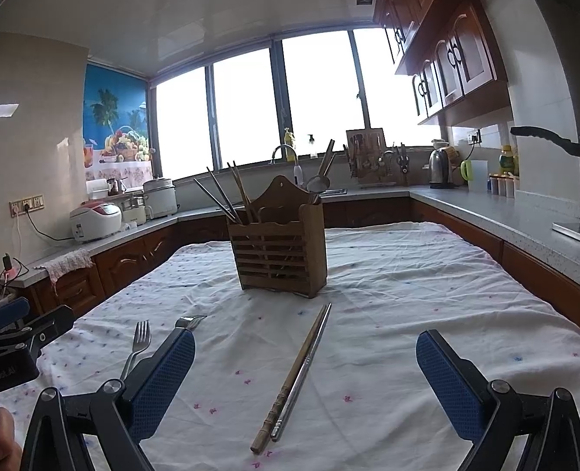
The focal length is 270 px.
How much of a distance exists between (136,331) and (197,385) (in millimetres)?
166

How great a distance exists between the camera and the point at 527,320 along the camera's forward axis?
20.5 cm

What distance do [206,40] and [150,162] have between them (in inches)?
50.54

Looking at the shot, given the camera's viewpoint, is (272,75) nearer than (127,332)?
No

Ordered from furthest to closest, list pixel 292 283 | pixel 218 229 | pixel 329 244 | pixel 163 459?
pixel 218 229, pixel 329 244, pixel 292 283, pixel 163 459

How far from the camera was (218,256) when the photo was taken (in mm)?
709

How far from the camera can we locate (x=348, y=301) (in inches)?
14.25

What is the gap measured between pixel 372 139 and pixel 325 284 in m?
1.548

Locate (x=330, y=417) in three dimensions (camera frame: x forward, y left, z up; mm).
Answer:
(171, -30, -141)

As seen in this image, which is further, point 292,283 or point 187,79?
point 187,79

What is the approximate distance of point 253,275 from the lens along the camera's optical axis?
1.476ft

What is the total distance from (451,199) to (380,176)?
884 mm

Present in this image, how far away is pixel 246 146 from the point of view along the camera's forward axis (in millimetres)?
2236

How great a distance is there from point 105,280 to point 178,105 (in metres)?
1.936

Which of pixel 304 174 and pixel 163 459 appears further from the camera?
pixel 304 174

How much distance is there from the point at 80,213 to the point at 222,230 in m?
0.915

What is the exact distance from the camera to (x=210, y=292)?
46.1cm

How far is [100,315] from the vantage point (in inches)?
15.93

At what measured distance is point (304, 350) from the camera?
265 mm

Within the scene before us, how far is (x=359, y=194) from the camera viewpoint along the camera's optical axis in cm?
144.2

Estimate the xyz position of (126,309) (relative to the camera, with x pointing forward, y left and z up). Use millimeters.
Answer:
(424, 313, -134)

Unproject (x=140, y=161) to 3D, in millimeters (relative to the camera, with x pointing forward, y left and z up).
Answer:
(2165, 1413, 715)

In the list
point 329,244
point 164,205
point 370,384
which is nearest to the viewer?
point 370,384
